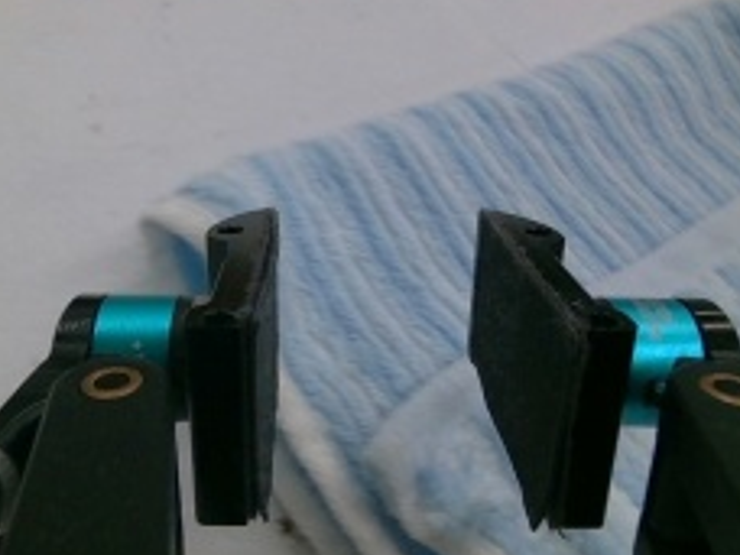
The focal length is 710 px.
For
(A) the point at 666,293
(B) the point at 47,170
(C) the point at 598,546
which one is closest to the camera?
(C) the point at 598,546

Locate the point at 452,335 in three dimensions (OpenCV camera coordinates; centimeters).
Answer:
(1.9, 1.4, 17.0)

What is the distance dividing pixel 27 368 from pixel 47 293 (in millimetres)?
18

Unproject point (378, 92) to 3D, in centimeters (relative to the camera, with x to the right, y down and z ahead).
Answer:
(0.2, -5.9, 22.1)

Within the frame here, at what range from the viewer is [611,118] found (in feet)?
0.761

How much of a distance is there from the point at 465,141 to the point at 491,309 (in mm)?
114

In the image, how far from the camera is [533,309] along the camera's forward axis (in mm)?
87

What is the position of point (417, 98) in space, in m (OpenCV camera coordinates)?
(0.015, -0.057, 0.224)

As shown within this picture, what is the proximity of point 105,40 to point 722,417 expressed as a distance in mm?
190

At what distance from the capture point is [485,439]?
14.6 centimetres

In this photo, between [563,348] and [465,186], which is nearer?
[563,348]

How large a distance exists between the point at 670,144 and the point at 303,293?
143 mm

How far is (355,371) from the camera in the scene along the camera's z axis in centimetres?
15.5

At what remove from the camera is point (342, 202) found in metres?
0.181

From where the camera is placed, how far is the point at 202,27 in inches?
8.50

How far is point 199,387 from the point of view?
0.074 m

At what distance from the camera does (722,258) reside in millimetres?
212

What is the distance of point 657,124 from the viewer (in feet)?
0.782

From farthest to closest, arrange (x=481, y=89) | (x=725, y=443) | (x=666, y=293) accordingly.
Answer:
(x=481, y=89) > (x=666, y=293) > (x=725, y=443)

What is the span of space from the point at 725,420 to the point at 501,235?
3.7 centimetres

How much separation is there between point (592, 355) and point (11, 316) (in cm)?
11.8

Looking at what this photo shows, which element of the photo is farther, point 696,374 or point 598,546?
point 598,546

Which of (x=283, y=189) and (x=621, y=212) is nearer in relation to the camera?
(x=283, y=189)
